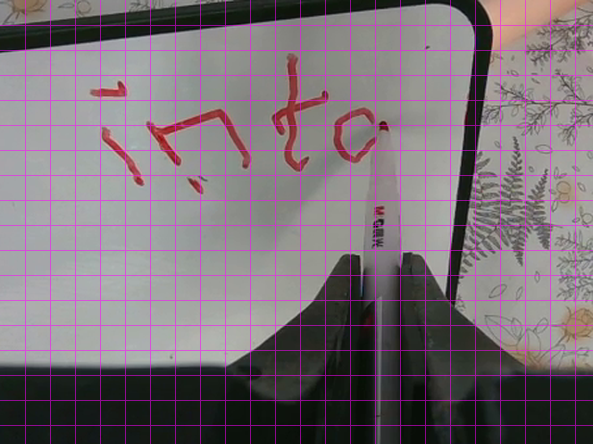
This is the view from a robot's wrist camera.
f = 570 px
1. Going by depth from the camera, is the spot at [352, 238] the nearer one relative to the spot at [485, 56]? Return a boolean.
False
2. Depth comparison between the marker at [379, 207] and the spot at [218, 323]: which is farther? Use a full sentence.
As for the marker at [379, 207] and the spot at [218, 323], the farther away is the spot at [218, 323].
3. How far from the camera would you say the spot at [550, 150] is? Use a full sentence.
By my estimate, the spot at [550, 150] is 32.7cm from the camera.
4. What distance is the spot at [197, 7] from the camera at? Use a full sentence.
From where the picture was taken, the spot at [197, 7] is about 15.8cm away.
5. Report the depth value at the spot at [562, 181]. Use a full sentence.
The distance between the lens and the spot at [562, 181] is 32.6cm.
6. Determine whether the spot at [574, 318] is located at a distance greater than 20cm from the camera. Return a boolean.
True
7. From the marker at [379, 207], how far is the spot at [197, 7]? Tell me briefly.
Straight-line distance, the marker at [379, 207] to the spot at [197, 7]: 7.5cm.
